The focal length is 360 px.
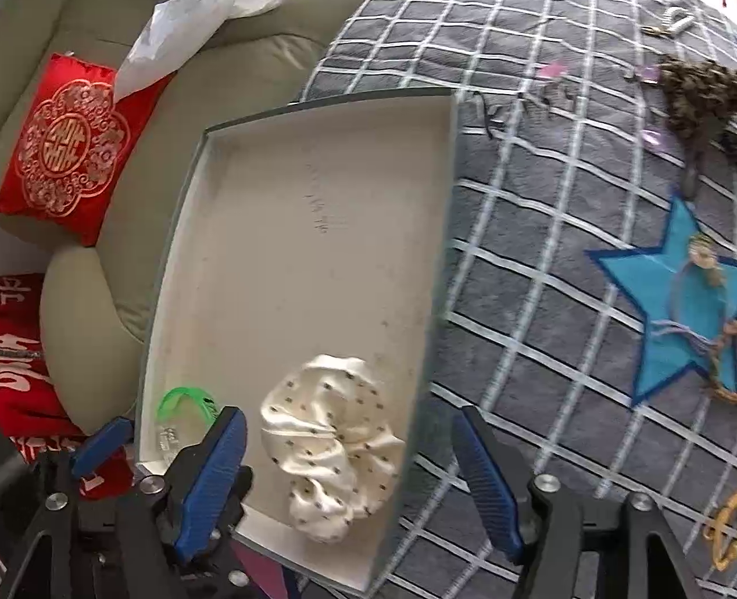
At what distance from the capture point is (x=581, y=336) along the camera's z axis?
16.3cm

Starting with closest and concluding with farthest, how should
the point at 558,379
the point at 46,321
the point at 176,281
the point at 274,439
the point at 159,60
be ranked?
1. the point at 274,439
2. the point at 558,379
3. the point at 176,281
4. the point at 159,60
5. the point at 46,321

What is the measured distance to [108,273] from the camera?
20.17 inches

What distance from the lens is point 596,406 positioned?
0.502ft

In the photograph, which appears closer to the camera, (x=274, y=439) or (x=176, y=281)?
(x=274, y=439)

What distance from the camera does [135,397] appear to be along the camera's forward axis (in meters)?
0.47

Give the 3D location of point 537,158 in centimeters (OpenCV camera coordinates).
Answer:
(10.2, -8.6, 18.7)

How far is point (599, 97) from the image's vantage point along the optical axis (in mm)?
177

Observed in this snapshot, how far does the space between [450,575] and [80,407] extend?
23.54 inches

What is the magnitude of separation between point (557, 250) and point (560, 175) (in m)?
0.05

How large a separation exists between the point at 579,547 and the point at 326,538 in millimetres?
127

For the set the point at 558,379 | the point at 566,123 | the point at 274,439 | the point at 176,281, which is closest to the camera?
the point at 274,439

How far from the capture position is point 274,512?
203 millimetres

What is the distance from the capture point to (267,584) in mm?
194

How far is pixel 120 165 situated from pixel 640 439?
83.7 cm

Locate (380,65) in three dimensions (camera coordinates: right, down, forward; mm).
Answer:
(12, -184, 238)

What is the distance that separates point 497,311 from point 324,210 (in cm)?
12.6

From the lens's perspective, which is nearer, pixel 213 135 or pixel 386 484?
pixel 386 484

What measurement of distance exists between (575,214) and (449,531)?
0.19m

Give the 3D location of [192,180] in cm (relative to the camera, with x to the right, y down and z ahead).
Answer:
(-14.2, -9.9, 25.5)

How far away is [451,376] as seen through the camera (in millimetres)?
183

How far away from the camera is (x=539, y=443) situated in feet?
0.53

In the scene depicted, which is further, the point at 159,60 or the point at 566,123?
the point at 159,60
